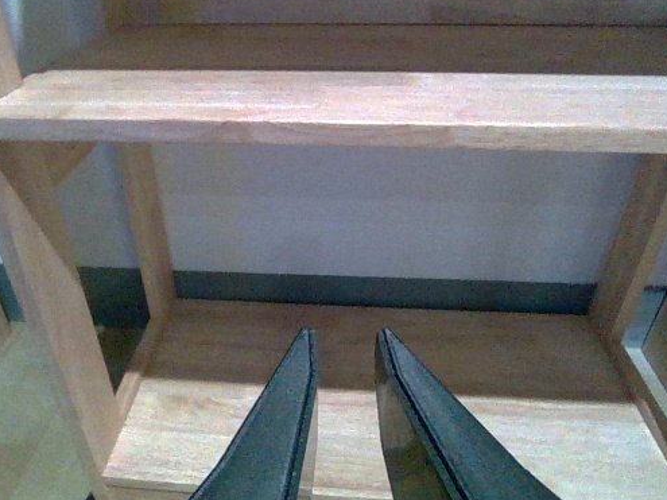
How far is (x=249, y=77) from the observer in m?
0.407

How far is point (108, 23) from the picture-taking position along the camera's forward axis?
52.6cm

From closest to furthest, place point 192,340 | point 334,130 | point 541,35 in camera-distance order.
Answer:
1. point 334,130
2. point 541,35
3. point 192,340

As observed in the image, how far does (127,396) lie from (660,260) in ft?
2.253

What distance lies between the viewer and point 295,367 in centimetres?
8.6

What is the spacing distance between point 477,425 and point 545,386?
0.673 m

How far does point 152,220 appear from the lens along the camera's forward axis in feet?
2.272

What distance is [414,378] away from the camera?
0.279 feet

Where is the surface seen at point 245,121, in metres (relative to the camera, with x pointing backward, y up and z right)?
(-0.331, 0.080, -0.055)

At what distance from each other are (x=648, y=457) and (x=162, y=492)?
538 mm

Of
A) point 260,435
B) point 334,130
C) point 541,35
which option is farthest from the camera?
point 541,35

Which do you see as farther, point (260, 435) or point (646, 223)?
point (646, 223)

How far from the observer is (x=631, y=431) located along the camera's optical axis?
2.120 feet

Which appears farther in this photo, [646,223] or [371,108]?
[646,223]

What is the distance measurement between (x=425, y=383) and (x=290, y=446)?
0.025m

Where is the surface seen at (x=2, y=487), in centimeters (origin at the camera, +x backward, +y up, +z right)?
(-64.2, -29.4, -40.9)

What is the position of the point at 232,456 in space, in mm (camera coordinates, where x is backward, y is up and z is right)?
(-68, -26, -13)

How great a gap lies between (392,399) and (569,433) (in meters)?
0.642

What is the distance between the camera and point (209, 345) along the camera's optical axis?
2.367 ft

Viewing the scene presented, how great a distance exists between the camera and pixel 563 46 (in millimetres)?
484

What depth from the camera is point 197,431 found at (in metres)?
0.616

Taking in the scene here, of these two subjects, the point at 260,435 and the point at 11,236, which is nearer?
the point at 260,435

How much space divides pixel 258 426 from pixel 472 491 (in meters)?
0.028
